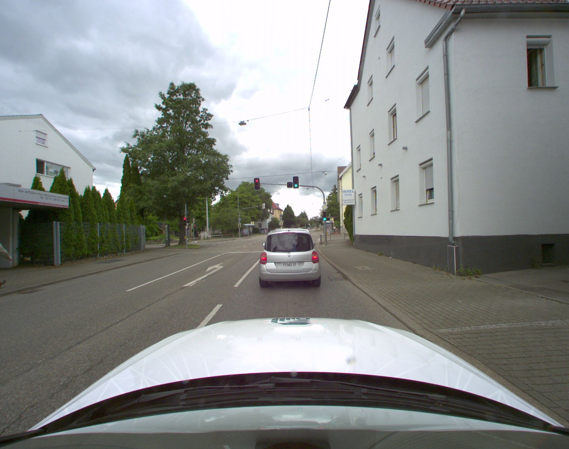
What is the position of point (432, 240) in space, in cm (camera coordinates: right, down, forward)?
(477, 50, 760)

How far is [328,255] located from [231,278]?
651 cm

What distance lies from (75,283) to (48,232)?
20.3 feet

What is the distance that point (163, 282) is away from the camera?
24.3ft

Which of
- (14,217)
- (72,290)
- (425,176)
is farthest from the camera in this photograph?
(14,217)

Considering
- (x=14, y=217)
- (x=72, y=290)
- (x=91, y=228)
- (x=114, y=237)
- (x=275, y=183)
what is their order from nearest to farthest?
(x=72, y=290) → (x=14, y=217) → (x=91, y=228) → (x=114, y=237) → (x=275, y=183)

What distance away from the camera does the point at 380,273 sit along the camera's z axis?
7331 millimetres

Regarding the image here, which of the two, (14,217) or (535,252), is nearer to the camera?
(535,252)

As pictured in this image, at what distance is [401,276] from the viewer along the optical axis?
675 cm

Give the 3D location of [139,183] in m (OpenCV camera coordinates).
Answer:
(-15.15, -4.17, 25.12)

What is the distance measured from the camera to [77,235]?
1279 centimetres

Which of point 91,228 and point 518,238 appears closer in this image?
point 518,238

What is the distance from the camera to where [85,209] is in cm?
1370

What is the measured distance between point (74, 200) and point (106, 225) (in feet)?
8.52

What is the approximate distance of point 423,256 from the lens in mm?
8140

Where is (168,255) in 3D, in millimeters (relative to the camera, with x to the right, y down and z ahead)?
(-8022, 2137, 16501)

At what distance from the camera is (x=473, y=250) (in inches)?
252

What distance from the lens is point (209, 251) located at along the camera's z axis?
1971cm

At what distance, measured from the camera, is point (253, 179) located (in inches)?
834

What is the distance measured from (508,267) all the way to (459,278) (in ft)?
5.07

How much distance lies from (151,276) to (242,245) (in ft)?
50.6

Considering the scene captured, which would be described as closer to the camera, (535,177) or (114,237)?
(535,177)

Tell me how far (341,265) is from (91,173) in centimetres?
3236
